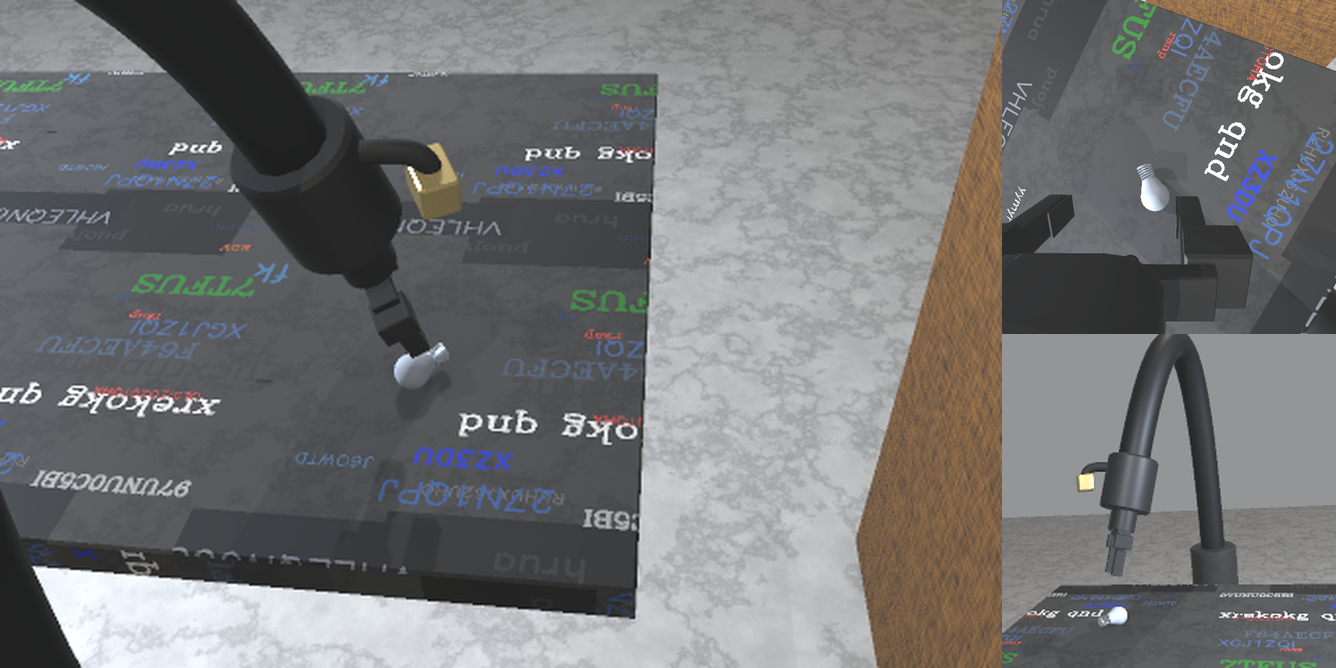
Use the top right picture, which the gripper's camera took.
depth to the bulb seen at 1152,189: 16.9 cm
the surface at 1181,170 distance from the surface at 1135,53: 13.0 cm
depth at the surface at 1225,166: 17.8 cm
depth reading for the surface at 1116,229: 20.2 cm
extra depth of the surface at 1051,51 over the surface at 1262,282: 6.5 cm
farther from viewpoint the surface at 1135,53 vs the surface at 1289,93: the surface at 1135,53
